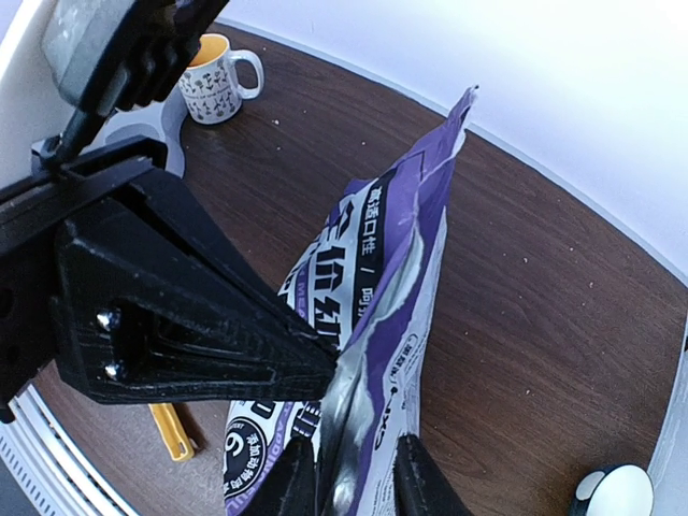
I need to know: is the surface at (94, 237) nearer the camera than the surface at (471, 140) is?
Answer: yes
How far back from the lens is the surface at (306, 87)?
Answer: 56.3cm
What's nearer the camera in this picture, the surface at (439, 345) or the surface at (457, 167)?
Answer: the surface at (439, 345)
